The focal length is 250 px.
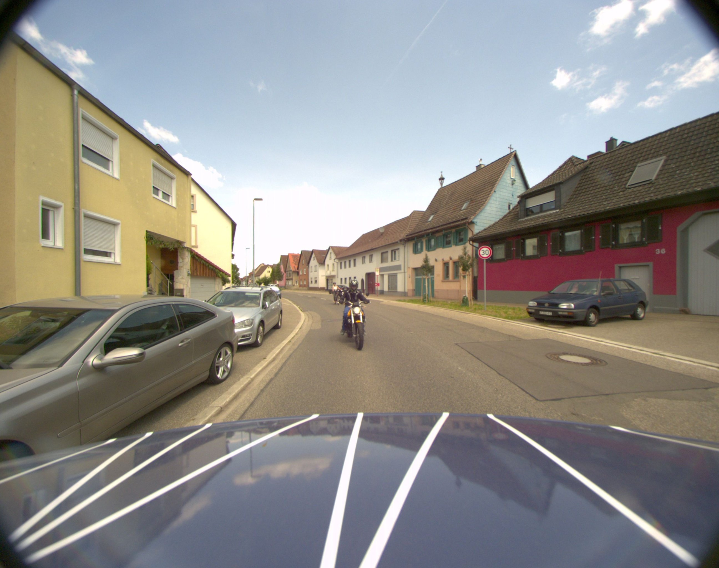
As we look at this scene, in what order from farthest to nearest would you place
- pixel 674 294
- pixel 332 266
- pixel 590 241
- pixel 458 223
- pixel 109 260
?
pixel 332 266, pixel 458 223, pixel 590 241, pixel 674 294, pixel 109 260

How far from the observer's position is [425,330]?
340 inches

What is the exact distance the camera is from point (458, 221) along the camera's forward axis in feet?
63.4

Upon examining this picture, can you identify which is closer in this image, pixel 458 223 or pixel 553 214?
pixel 553 214

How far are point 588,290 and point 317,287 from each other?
168ft

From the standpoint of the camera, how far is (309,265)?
63371 millimetres

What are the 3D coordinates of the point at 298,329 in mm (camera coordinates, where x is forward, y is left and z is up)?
(9668, 2378, -1643)

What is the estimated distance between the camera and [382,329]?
29.8 feet

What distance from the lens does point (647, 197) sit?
9985mm

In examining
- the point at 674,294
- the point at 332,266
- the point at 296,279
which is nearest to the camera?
the point at 674,294

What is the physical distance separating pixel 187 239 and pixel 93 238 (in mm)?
4749

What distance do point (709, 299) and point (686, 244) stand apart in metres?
2.07

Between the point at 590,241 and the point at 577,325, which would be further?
the point at 590,241

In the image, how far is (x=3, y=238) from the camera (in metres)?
5.28

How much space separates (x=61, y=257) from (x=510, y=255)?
19357 mm

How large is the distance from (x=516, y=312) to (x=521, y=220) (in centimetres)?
694

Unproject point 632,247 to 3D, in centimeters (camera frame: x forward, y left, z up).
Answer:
(1062, -1141, 165)

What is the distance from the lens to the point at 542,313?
807 centimetres

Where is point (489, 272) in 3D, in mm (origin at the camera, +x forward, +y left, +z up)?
(17213, -8757, 996)

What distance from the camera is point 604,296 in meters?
9.02

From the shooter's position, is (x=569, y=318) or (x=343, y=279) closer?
(x=569, y=318)

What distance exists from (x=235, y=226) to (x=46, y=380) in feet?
75.6

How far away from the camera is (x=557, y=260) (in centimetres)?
1331
